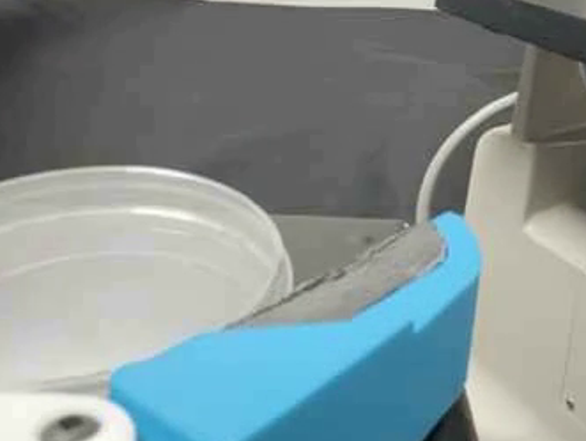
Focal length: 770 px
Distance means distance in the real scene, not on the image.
Q1. What is the distance between point column 66, row 39 and point column 471, row 20, measured point to point?
A1. The real-world distance between point column 66, row 39 and point column 471, row 20 is approximately 0.656 m.

Q2. camera to point column 46, row 215 distance pls
A2. From the viewpoint of this photo, point column 46, row 215 is 0.202 m away.

Q3. How far does the camera sit from point column 66, row 39?
A3. The camera is separated from point column 66, row 39 by 0.808 m.

Q4. Any idea how far point column 156, row 73 is from point column 285, row 68?
A4. Straight-line distance, point column 156, row 73 to point column 285, row 68: 0.123 m.

Q5. Distance of point column 494, row 227 from the lens?
A5. The z-distance from the camera to point column 494, row 227 is 0.307 m.

Q6. Find how much deeper point column 156, row 73 is than point column 471, row 20 in this image.
A6. The camera's distance to point column 156, row 73 is greater than its distance to point column 471, row 20 by 0.496 m.

Q7. Next, the distance between point column 494, row 227 and point column 46, row 215.
A7. A straight line from point column 494, row 227 to point column 46, row 215 would be 0.177 m long.

Q8. depth of point column 285, row 68
A8. The estimated depth of point column 285, row 68 from the camera is 0.751 m.

